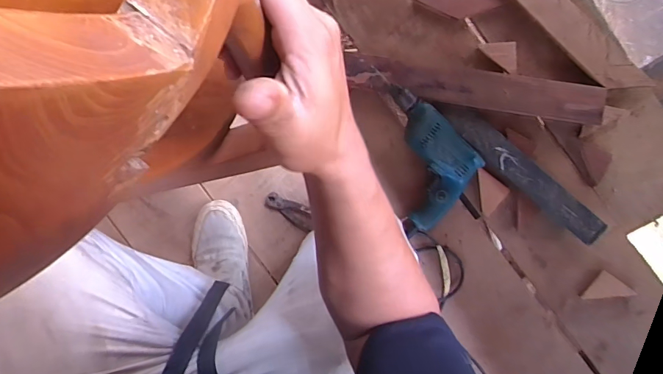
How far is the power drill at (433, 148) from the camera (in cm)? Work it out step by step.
Endpoints: (375, 68), (410, 235)
True span ~ 31.0 cm
Span in pixels = sqrt((410 - 375)**2 + (235 - 68)**2) = 171 px
Focal length ~ 410 px
Distance from the camera = focal length * true span / span in pixels = 410 * 31.0 / 171 = 74.3 cm
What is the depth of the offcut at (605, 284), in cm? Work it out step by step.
Endpoints: (580, 297), (636, 293)
True span ~ 9.6 cm
Span in pixels = sqrt((636 - 580)**2 + (297 - 293)**2) = 56 px
Distance from the camera = focal length * true span / span in pixels = 410 * 9.6 / 56 = 70.3 cm
